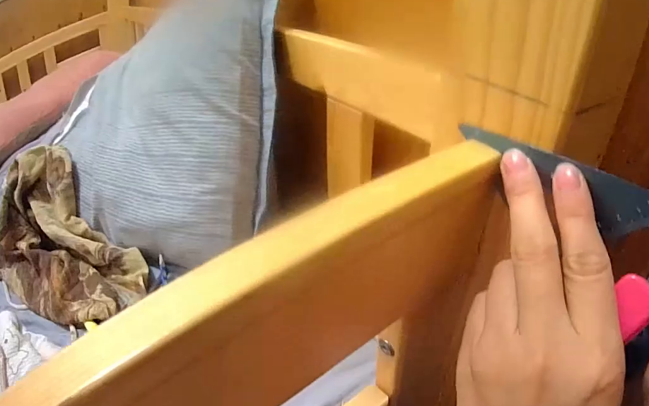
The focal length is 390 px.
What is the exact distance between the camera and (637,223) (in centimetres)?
11.7

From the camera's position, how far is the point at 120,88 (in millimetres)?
588

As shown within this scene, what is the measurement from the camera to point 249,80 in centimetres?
42.7

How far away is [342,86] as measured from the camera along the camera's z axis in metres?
0.373

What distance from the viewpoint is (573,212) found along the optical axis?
0.128m
